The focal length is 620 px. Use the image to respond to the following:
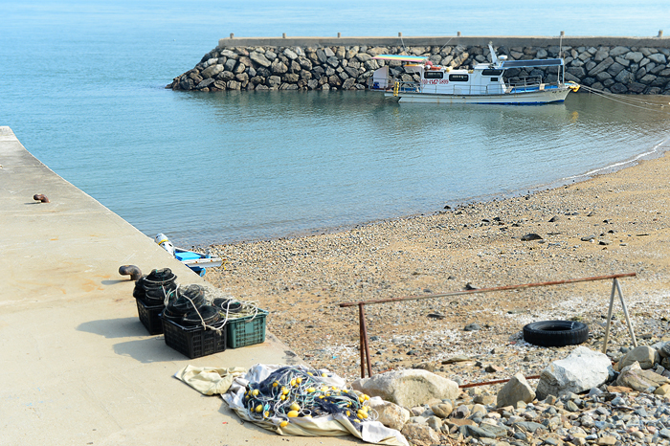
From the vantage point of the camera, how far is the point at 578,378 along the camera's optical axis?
247 inches

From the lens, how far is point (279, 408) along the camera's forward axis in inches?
216

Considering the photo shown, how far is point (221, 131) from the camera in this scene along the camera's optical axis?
3475 centimetres

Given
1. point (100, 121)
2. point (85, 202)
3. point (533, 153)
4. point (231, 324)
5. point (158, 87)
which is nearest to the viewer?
point (231, 324)

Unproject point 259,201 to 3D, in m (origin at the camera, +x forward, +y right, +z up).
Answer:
(21.69, -2.61, 0.75)

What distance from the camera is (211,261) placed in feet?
41.2

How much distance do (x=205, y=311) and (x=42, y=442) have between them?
6.42ft

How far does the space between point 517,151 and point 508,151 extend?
419 millimetres

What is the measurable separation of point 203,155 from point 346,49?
2358 centimetres

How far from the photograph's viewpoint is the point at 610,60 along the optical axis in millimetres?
45125

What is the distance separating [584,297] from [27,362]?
26.9ft

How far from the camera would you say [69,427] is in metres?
5.40

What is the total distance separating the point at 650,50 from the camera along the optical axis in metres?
44.4

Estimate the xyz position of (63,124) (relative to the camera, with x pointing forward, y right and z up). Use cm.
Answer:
(3688, -1601, 579)

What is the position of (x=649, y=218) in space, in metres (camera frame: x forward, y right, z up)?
(15.77, 7.94, 0.11)

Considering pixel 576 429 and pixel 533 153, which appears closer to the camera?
pixel 576 429

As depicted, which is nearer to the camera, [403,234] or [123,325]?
[123,325]

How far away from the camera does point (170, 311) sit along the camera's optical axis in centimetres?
664

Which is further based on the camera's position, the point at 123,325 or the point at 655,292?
the point at 655,292

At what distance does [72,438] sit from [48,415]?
482 mm

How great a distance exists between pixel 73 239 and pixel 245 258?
16.3 ft

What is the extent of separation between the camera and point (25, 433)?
17.4 feet

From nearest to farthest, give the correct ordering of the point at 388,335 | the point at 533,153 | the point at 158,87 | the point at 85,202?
the point at 388,335, the point at 85,202, the point at 533,153, the point at 158,87
